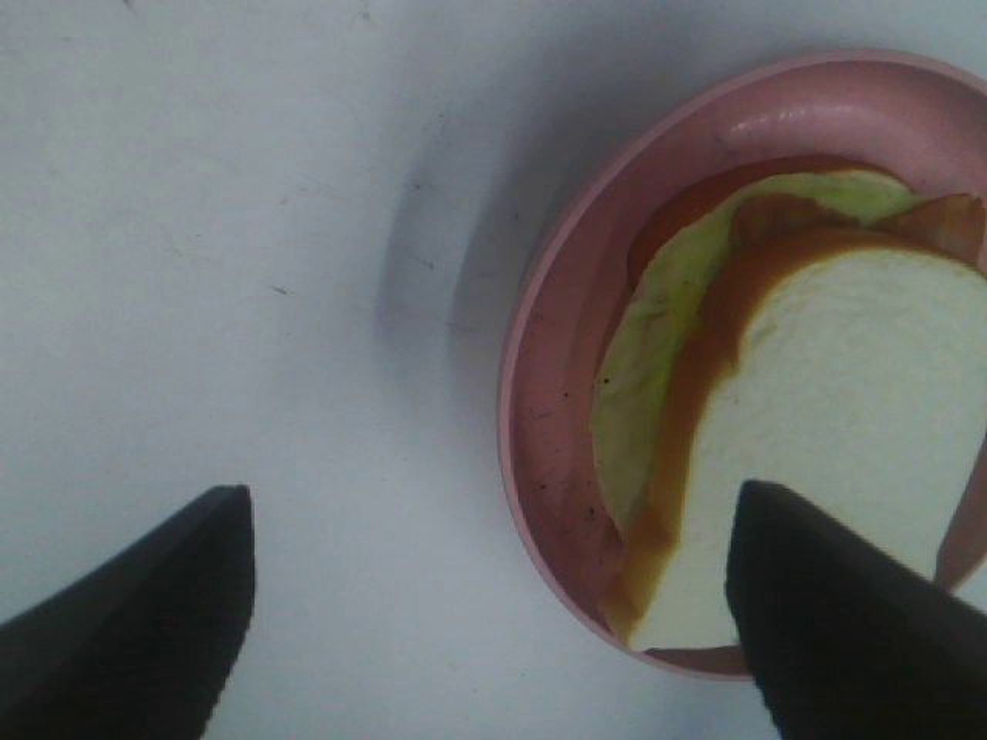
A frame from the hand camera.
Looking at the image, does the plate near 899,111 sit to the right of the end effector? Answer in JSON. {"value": true}
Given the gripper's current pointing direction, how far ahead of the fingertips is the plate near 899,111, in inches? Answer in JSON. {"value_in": 5.7}
